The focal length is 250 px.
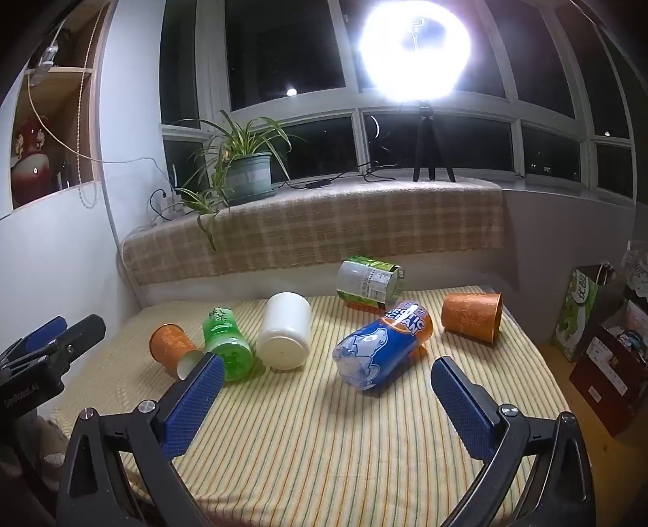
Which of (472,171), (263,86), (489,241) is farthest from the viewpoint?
(472,171)

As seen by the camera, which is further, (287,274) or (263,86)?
(263,86)

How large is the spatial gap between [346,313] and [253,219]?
251 millimetres

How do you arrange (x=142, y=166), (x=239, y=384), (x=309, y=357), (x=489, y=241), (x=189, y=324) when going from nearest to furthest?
1. (x=239, y=384)
2. (x=309, y=357)
3. (x=489, y=241)
4. (x=189, y=324)
5. (x=142, y=166)

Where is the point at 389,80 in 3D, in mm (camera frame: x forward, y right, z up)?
(420, 145, 458)

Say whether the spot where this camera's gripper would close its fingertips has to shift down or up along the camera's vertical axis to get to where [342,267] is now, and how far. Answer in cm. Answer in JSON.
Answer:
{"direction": "up", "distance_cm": 6.0}

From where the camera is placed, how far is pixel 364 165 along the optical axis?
1.077 meters

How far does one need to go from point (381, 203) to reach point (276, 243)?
0.213m

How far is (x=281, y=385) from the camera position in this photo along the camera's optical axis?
0.299 m

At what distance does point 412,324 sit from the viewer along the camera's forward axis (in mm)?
290

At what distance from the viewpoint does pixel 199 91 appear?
86.4 cm

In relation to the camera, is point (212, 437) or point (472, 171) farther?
point (472, 171)

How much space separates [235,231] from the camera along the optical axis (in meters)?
0.475

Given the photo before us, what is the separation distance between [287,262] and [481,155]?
3.911 ft

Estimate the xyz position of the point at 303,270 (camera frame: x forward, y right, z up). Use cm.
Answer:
(50.2, -4.4, 2.1)

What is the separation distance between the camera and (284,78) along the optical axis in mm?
912

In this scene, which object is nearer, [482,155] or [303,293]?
[303,293]

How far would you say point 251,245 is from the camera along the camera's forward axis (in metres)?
0.487

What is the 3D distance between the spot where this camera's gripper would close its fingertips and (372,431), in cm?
15.7

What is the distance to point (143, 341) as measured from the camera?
16.22 inches

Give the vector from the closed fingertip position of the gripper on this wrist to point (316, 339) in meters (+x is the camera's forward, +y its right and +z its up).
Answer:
(0.249, -0.016, -0.053)

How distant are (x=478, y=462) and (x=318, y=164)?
1.233m

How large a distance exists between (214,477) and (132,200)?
749 mm

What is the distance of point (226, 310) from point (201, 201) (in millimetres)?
214

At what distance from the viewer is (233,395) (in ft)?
0.941

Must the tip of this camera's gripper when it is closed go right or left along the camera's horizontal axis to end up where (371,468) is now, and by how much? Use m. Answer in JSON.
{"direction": "right", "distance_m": 0.042}

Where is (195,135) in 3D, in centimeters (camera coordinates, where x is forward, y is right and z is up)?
(86.9, -58.7, 65.8)
